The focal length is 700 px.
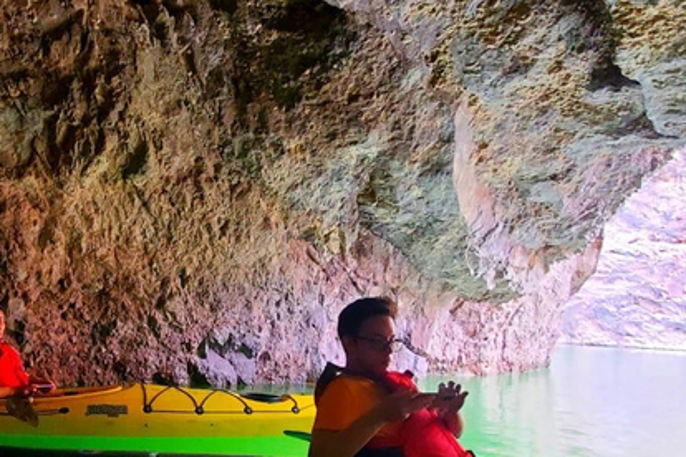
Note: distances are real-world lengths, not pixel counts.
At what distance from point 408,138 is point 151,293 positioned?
3148 mm

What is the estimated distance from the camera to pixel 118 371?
7279mm

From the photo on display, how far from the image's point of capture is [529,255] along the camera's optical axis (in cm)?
1141

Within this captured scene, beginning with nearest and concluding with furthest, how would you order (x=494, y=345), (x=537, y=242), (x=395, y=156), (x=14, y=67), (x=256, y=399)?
1. (x=256, y=399)
2. (x=14, y=67)
3. (x=395, y=156)
4. (x=537, y=242)
5. (x=494, y=345)

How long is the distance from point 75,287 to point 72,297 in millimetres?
107

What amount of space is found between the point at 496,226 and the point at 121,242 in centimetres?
493

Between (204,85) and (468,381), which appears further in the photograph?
(468,381)

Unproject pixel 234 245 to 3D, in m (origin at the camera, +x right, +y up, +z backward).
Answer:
(-1.22, -0.20, -7.80)

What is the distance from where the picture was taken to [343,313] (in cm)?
231

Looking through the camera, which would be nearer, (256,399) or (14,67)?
(256,399)

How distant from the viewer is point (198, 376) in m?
7.67

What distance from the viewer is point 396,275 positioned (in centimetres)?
955

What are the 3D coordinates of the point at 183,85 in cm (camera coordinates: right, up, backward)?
(-156, 138, -688)

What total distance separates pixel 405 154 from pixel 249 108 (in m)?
1.65

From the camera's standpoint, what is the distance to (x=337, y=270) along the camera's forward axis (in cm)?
883

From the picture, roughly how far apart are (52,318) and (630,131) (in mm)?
6289

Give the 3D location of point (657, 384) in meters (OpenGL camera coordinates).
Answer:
(5.63, -2.84, -12.86)

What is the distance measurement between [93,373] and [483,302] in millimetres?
6656

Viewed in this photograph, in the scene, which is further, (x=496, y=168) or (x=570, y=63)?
(x=496, y=168)

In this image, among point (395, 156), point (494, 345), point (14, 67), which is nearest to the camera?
point (14, 67)

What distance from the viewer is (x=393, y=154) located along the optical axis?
24.2 ft

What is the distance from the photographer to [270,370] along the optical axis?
828 centimetres

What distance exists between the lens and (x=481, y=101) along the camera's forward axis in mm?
7142
